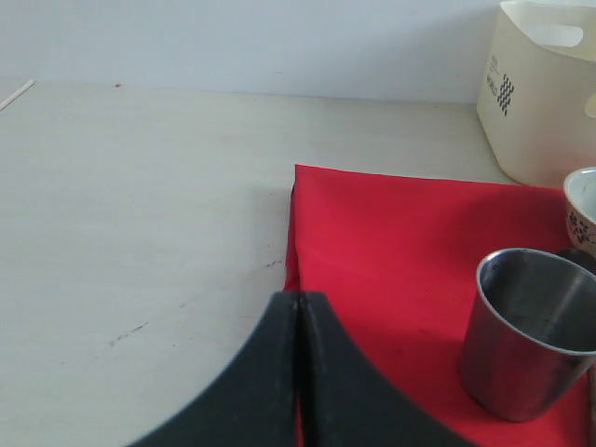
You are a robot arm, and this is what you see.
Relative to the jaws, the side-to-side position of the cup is 113 millimeters to the right.
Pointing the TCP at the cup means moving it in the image down.
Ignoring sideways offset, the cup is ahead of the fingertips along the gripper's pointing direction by 92 millimeters.
